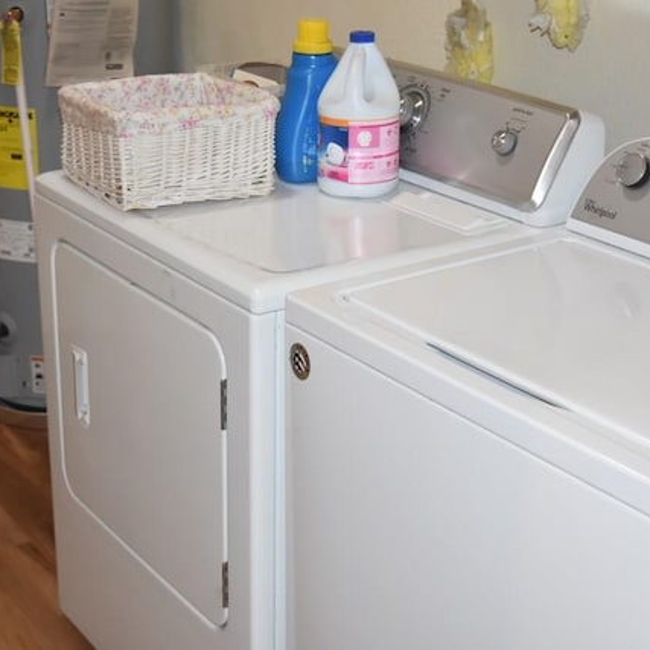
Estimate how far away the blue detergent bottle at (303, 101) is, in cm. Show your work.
Edges: (319, 18), (290, 183)
Actual size: about 25.0 cm
Size in the image = sqrt((319 - 290)^2 + (183 - 18)^2) = 168 px
Focal length: about 1260 px
Distance from the camera = focal length * actual size / size in the image = 1260 * 25.0 / 168 = 187.5 cm
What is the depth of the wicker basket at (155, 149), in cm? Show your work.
Edges: (61, 149), (274, 131)
Actual size: about 30.0 cm
Size in the image = sqrt((274 - 61)^2 + (149 - 131)^2) = 214 px
Distance from the camera = focal length * actual size / size in the image = 1260 * 30.0 / 214 = 176.6 cm
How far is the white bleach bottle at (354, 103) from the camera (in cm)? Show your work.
Edges: (358, 30), (358, 198)
Actual size: about 24.1 cm
Size in the image = 198 - 30 = 168 px
Distance from the camera = focal length * actual size / size in the image = 1260 * 24.1 / 168 = 180.8 cm
